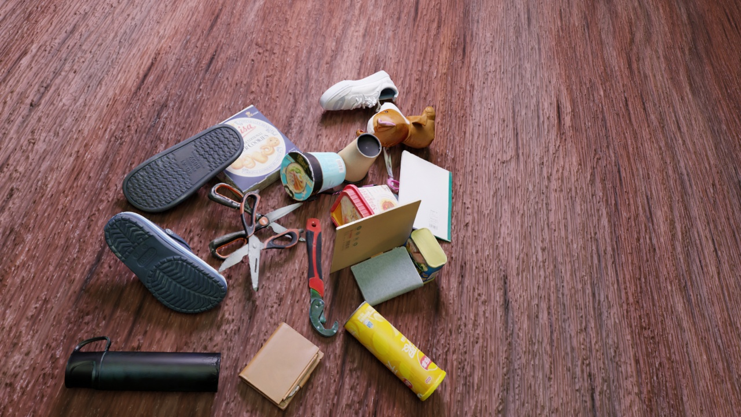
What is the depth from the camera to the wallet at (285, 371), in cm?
99.8
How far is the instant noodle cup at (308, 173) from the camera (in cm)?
120.4
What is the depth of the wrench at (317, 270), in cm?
112.3
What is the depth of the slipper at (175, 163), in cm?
113.6
